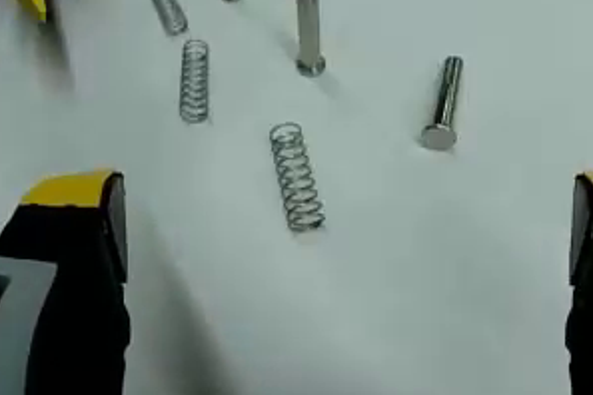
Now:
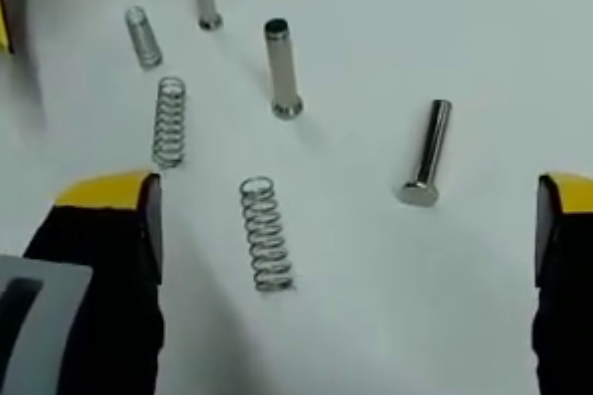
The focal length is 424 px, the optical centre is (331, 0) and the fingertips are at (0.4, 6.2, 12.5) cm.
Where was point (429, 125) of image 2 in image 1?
[443, 78]
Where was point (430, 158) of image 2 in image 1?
[446, 107]
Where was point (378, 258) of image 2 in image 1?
[402, 198]
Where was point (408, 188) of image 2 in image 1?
[428, 131]
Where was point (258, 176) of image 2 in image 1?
[287, 123]
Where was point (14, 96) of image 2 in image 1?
[43, 63]
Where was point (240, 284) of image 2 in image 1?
[272, 225]
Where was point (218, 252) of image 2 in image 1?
[248, 197]
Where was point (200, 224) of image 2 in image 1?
[226, 173]
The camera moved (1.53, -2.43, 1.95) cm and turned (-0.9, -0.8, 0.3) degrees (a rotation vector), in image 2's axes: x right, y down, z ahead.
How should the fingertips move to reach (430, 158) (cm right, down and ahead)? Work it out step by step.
Match in image 1: (446, 107)
Lens distortion: too large to triangulate
Depth ≈ 18.8 cm
Right of the camera ≈ 4.7 cm
Down from the camera ≈ 7.6 cm
Offset = (right, down, depth) − fingertips = (4.7, 7.6, 18.8) − (0.4, 6.2, 12.5) = (4.3, 1.4, 6.3) cm
If I closed now, would that point be between the fingertips? no
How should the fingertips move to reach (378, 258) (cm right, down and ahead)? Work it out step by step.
Match in image 1: (402, 198)
Lens distortion: too large to triangulate
Depth ≈ 15.5 cm
Right of the camera ≈ 2.0 cm
Down from the camera ≈ 11.0 cm
Offset = (right, down, depth) − fingertips = (2.0, 11.0, 15.5) − (0.4, 6.2, 12.5) = (1.6, 4.8, 3.0) cm
If I closed now, would that point be between the fingertips? no
